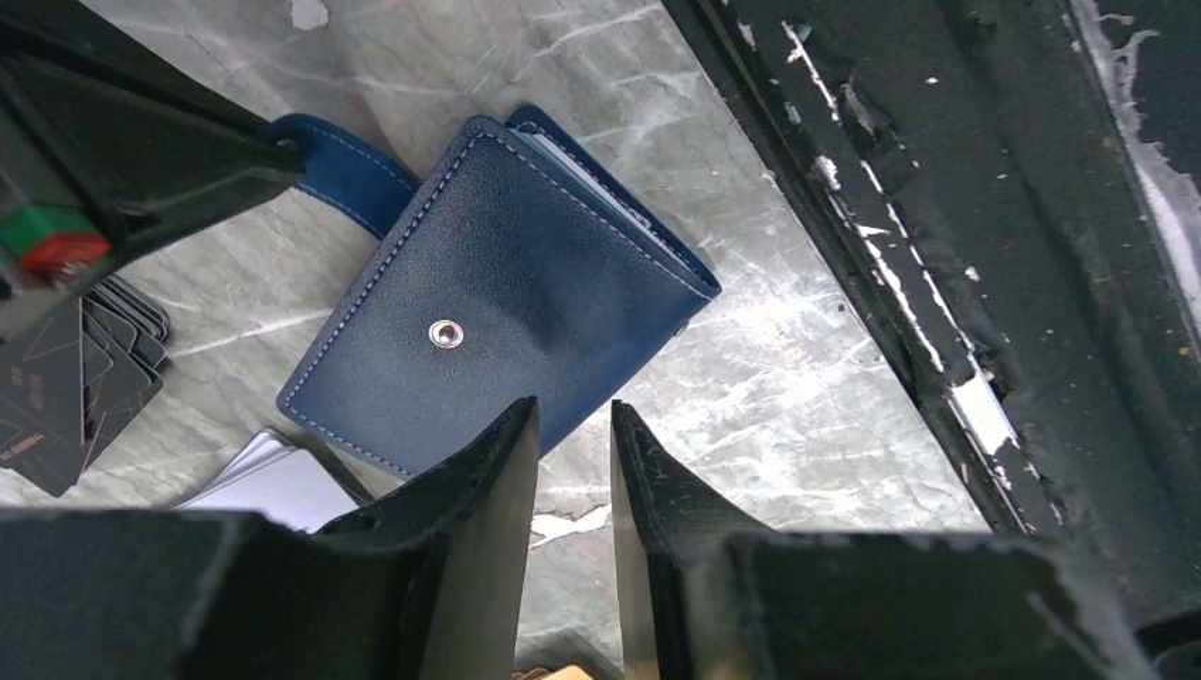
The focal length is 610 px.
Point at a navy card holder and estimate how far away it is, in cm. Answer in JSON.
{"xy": [524, 305], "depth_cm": 16.1}
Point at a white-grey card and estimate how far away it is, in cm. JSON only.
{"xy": [276, 482], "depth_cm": 21.7}
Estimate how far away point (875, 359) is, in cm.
18.3
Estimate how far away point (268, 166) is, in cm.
13.4
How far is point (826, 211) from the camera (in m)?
0.17
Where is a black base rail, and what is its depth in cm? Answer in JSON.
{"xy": [921, 213], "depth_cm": 16.2}
